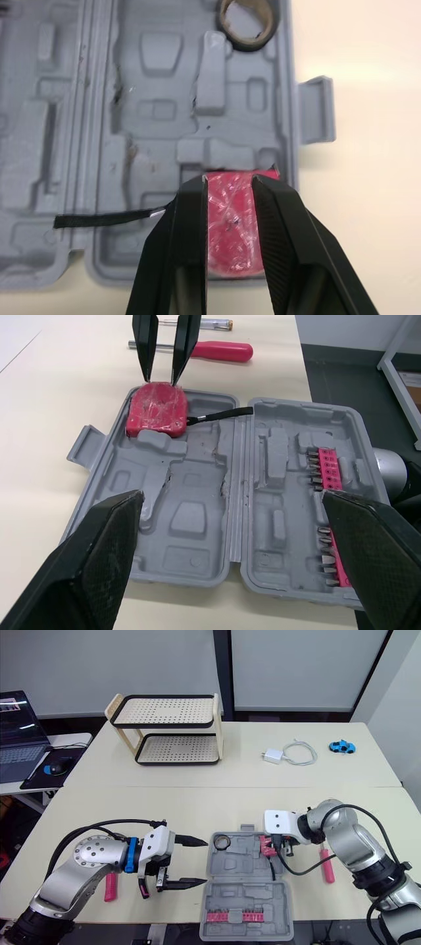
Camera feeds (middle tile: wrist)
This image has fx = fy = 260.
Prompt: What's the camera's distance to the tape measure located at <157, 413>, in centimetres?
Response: It's about 25.3 centimetres away.

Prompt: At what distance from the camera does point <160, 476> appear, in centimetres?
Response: Estimated at 21.9 centimetres.

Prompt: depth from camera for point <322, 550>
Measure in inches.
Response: Estimated at 7.5 inches.

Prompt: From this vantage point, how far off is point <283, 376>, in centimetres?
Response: Roughly 35.4 centimetres from the viewpoint.

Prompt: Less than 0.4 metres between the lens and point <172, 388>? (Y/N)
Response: Y

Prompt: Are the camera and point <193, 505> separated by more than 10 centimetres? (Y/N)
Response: Y

